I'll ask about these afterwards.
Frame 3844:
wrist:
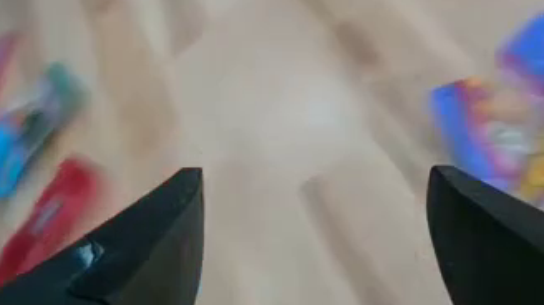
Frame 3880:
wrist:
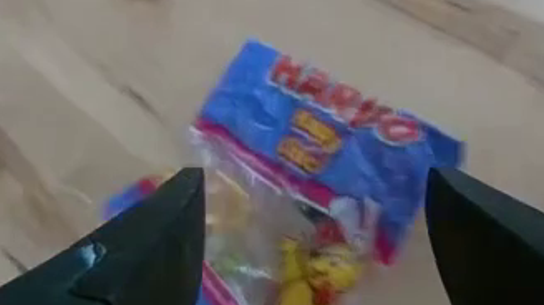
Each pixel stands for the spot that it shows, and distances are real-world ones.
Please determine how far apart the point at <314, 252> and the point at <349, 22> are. 0.069 m.
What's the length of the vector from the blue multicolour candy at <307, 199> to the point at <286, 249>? 0.013 m.
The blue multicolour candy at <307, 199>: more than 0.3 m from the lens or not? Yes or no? No.
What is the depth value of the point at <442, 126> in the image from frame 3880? 0.139 m.
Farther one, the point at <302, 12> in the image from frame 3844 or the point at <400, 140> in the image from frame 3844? The point at <302, 12> in the image from frame 3844.
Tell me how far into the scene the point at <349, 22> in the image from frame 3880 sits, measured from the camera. 0.154 m.
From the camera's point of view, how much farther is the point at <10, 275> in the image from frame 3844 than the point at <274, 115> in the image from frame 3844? 0.043 m.
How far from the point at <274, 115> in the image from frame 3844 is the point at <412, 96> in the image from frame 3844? 0.071 m.
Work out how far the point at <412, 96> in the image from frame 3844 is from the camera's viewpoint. 0.240 m.
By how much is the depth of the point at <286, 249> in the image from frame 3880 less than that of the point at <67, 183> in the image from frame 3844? 0.205 m.
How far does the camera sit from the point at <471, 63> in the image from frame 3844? 0.231 m.
